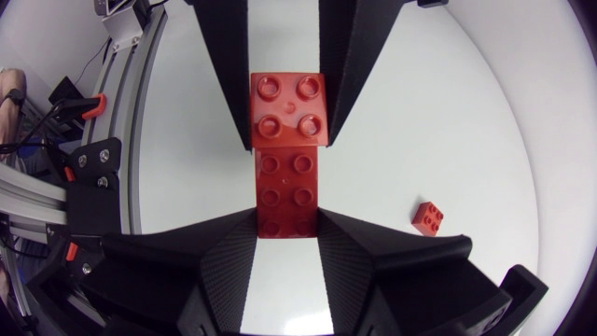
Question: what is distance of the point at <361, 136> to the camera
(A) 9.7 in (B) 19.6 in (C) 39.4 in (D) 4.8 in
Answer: A

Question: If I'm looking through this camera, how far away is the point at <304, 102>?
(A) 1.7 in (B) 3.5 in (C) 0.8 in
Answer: B

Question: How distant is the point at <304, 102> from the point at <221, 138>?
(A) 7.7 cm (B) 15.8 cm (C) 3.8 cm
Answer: B

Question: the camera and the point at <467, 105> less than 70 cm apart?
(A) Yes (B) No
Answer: A

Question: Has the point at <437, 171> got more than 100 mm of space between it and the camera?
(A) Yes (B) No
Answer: A

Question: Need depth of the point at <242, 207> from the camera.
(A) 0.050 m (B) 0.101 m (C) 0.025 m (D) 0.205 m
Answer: D

